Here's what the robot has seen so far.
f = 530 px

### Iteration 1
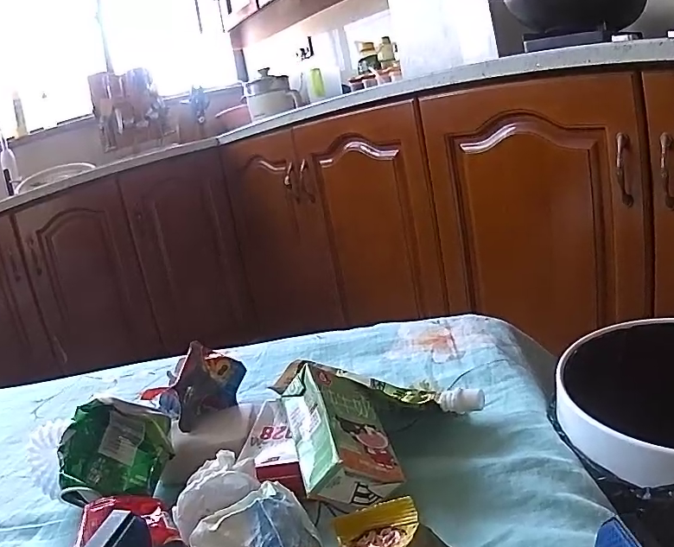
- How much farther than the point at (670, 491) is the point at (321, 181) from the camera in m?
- 1.1 m.
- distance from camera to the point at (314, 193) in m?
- 1.4 m.
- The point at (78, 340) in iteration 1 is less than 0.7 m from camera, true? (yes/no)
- No.

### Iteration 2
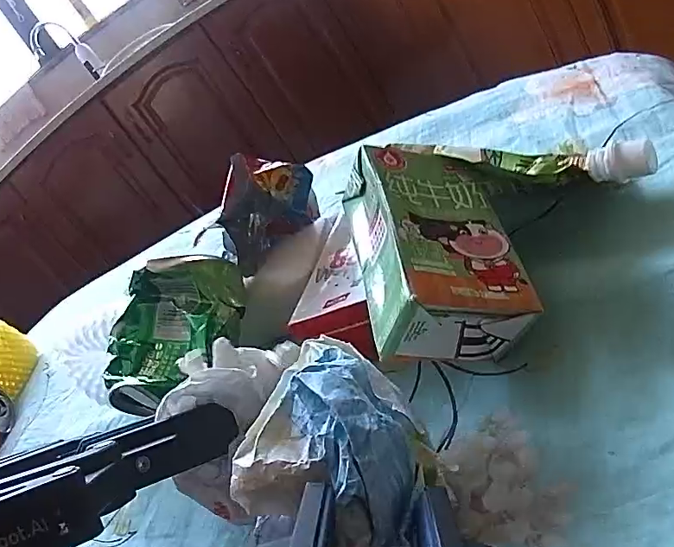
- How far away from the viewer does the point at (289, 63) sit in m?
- 1.6 m.
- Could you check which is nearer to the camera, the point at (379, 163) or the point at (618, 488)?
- The point at (618, 488).
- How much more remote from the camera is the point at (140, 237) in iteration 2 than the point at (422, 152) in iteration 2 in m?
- 1.4 m.
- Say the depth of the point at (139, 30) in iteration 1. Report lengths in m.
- 2.2 m.
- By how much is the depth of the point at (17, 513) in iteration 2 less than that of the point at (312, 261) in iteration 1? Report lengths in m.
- 1.4 m.
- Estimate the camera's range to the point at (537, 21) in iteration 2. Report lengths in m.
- 0.9 m.
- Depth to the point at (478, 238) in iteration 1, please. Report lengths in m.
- 1.0 m.
